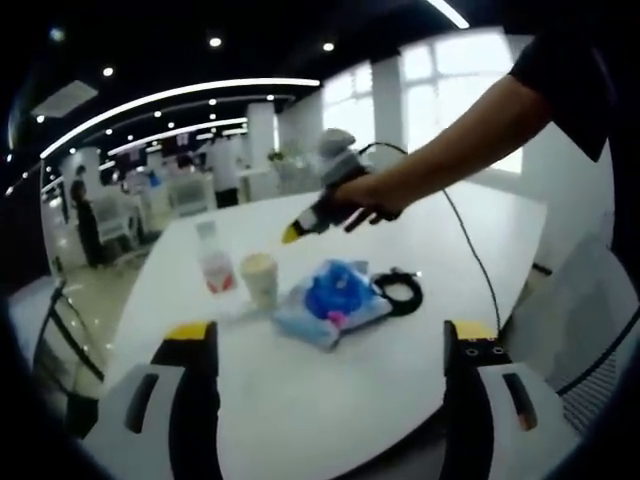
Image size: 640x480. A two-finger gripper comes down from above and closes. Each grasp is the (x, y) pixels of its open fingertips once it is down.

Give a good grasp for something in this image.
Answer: [[237, 281], [283, 270]]

